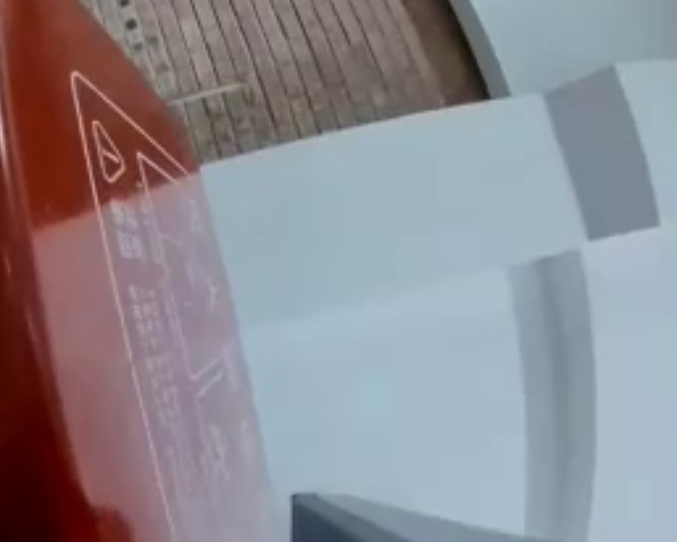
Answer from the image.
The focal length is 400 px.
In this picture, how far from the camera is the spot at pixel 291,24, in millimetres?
~1173 mm
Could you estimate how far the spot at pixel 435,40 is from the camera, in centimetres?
~128.1 cm
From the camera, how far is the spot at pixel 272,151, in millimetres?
~950 mm
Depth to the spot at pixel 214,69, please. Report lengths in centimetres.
~111.2 cm
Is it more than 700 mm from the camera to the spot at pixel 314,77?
Yep
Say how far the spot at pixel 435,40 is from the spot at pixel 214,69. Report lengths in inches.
~27.7 in
